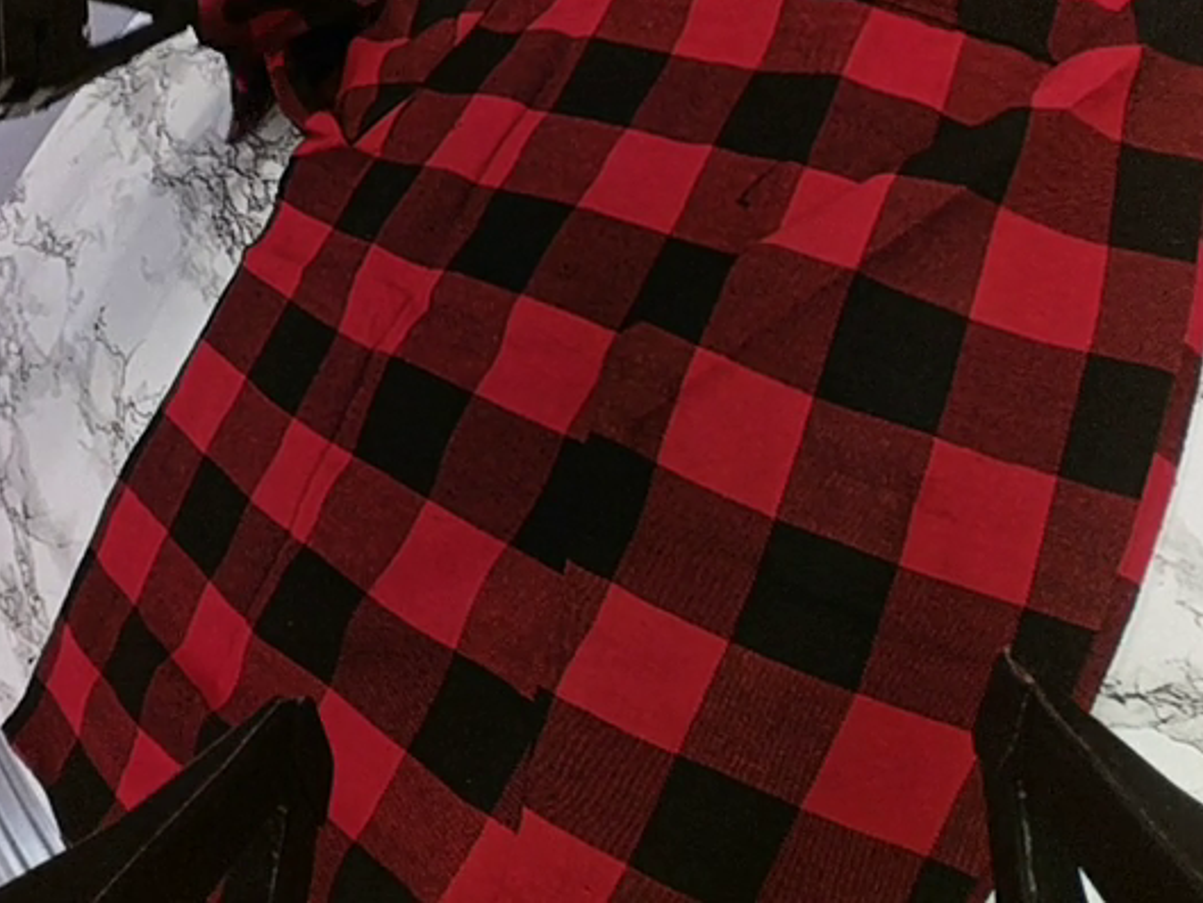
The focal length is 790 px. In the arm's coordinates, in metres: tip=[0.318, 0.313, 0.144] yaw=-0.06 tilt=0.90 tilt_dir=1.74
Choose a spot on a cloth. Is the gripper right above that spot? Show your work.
Cloth: at (690, 369)
Going straight down, the gripper lands at: (760, 708)
Offset right in the picture ~ -0.014 m
Offset up in the picture ~ 0.100 m
Picture right, in the arm's axes = (cos(yaw), sin(yaw)) = (cos(-0.06), sin(-0.06)) = (0.998, -0.060)
Picture up, in the arm's axes = (-sin(yaw), cos(yaw)) = (0.060, 0.998)
Move = offset right * picture right + offset up * picture up = -0.014 * (0.998, -0.060) + 0.100 * (0.060, 0.998) = (-0.008, 0.101) m
Target = tip + move = (0.318, 0.313) + (-0.008, 0.101) = (0.310, 0.414) m
Distance to move = sqrt((-0.008)**2 + 0.101**2) = 0.101 m
Lined up (within 0.02 m)? 0.101 >= 0.02, so no
